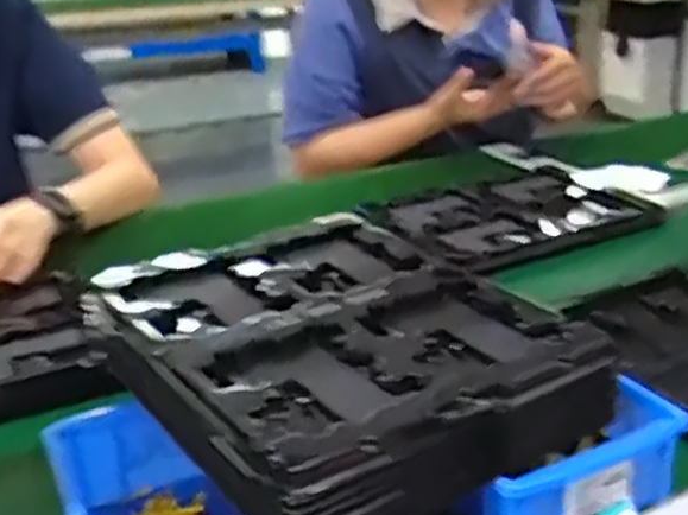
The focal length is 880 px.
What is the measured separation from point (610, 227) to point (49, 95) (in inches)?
26.25

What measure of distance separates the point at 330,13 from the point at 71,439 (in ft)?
2.886

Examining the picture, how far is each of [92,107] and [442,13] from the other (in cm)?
56.5

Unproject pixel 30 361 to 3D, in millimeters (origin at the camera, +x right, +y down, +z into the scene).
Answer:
(-235, 80, 700)

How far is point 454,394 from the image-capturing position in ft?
1.476

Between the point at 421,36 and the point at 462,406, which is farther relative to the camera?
the point at 421,36

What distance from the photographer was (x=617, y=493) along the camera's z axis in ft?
1.631

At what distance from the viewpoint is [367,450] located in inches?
16.02

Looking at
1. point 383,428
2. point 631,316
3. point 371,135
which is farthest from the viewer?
point 371,135

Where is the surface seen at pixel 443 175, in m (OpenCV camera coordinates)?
(0.134, -0.109, 1.169)

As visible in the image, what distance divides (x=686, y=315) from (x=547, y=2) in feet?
2.696

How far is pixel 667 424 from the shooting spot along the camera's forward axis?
49.6 centimetres

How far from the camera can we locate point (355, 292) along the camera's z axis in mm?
570

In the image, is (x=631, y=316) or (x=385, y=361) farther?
(x=631, y=316)

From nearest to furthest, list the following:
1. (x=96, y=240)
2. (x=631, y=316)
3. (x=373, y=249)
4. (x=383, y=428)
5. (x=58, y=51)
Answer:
(x=383, y=428), (x=373, y=249), (x=631, y=316), (x=96, y=240), (x=58, y=51)

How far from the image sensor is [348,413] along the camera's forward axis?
1.469 feet

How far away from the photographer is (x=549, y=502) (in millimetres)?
467

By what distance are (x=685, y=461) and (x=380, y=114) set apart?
84.8cm

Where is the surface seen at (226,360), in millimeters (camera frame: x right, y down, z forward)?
(-64, 57, 498)

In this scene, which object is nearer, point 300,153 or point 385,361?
point 385,361

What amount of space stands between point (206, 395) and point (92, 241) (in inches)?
20.86

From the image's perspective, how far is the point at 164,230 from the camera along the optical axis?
991mm

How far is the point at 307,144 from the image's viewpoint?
141.9 centimetres
